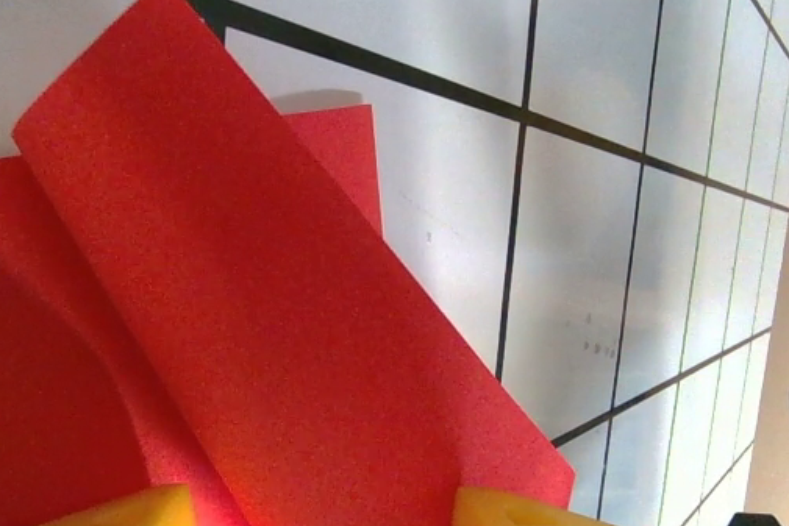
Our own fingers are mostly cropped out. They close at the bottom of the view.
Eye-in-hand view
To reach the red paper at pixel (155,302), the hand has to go left.
